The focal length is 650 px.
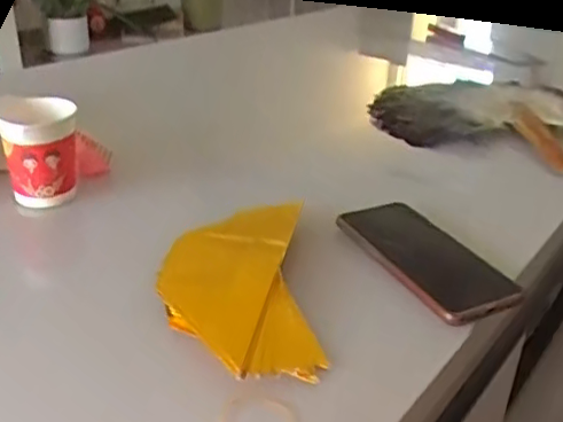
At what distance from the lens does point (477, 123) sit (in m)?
0.850

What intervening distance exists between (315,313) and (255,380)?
180 millimetres

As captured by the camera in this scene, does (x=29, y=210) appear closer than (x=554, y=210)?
Yes

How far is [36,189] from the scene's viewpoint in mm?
585

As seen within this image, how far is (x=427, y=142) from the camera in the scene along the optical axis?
2.695 feet

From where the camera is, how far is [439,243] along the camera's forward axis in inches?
21.30

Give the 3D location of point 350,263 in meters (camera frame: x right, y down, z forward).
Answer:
(0.058, 0.044, 0.547)

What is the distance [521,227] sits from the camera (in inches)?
35.56

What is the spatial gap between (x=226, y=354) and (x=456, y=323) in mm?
170

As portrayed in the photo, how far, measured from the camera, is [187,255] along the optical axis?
487mm

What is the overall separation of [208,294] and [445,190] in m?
0.536

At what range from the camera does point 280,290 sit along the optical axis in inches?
18.40

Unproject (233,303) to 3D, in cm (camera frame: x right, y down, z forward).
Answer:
(-3.3, 6.3, 44.4)

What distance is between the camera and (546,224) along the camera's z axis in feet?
2.899

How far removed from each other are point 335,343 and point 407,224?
4.69 inches

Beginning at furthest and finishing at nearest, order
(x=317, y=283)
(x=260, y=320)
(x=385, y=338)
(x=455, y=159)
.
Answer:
(x=455, y=159) → (x=317, y=283) → (x=385, y=338) → (x=260, y=320)

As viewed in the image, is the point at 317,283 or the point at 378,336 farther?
the point at 317,283

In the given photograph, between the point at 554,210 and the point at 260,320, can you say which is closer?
the point at 260,320

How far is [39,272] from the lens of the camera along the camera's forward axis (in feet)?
2.060

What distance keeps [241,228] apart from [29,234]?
231 mm

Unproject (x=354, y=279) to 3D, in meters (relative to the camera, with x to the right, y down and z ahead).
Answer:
(0.061, 0.057, 0.540)

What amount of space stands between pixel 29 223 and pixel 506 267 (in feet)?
2.347

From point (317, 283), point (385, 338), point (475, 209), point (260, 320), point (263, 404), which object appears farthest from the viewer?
point (475, 209)
